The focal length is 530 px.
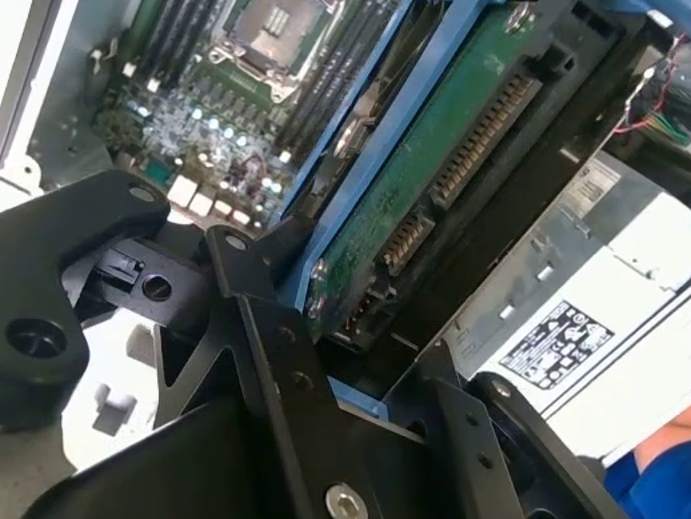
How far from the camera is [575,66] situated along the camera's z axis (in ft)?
0.31

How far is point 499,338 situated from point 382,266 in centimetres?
28.9

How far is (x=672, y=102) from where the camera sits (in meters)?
0.38

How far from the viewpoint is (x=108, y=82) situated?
411mm

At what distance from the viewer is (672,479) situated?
798 mm

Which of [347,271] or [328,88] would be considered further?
[328,88]

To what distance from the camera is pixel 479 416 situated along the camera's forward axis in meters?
0.10

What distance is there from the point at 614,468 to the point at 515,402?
88.4cm

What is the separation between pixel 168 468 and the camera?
6.5 centimetres

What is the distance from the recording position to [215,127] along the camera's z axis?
42.9 centimetres

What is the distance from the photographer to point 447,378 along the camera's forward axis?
120 mm

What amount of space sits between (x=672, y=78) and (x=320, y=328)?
0.36 metres

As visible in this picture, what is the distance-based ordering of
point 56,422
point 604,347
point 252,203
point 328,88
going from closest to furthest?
point 56,422, point 604,347, point 328,88, point 252,203

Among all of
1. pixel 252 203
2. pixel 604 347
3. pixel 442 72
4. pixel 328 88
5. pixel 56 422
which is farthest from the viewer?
pixel 252 203

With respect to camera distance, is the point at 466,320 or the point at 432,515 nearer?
the point at 432,515

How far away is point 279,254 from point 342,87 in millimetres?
322

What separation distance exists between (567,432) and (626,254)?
1.296ft

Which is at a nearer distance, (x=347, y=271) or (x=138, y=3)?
(x=347, y=271)

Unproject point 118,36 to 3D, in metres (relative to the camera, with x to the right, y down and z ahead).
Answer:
(-0.174, -0.171, 0.397)

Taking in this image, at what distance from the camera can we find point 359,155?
0.15 meters

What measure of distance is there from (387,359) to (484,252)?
0.03m

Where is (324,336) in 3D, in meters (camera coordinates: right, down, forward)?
(-0.005, 0.017, 0.117)

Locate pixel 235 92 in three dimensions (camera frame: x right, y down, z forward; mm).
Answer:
(-89, -135, 426)
